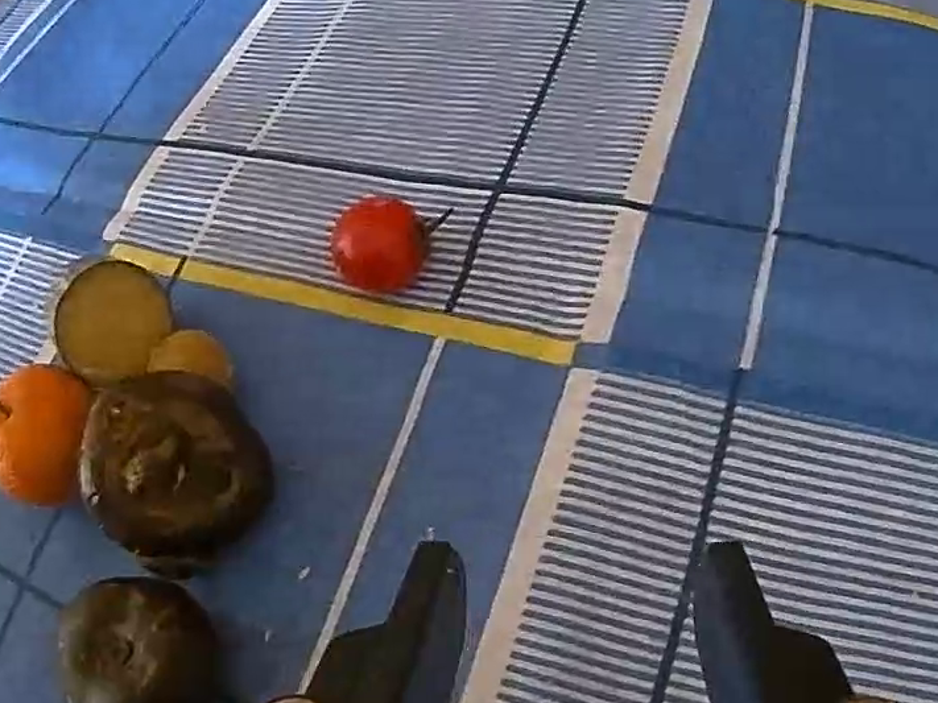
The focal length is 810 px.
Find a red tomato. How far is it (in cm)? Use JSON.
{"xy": [379, 239], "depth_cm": 20.7}
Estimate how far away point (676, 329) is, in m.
0.203
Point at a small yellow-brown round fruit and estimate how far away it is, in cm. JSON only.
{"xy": [187, 351], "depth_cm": 19.6}
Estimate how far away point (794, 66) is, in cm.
24.4
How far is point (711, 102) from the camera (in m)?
0.240
